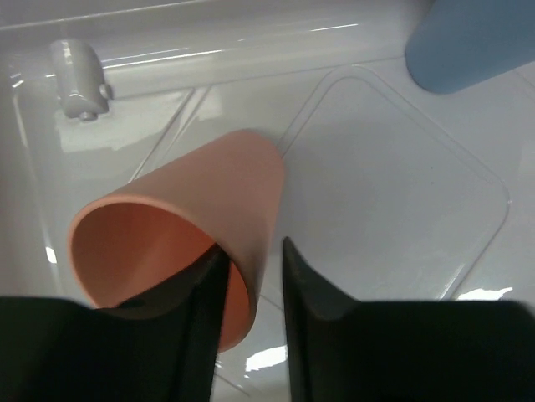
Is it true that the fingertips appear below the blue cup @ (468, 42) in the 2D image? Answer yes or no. Yes.
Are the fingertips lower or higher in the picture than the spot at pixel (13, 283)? The fingertips are higher in the picture.
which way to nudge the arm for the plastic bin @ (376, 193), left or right I'm going with right.
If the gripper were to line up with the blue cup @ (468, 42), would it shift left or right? right
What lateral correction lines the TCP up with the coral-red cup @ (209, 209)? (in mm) Roughly 15 mm to the left for the coral-red cup @ (209, 209).
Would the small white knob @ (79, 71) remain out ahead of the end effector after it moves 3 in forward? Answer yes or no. yes
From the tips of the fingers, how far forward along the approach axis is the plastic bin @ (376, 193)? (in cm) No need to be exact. 10 cm or so.
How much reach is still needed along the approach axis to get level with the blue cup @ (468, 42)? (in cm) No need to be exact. About 11 cm.
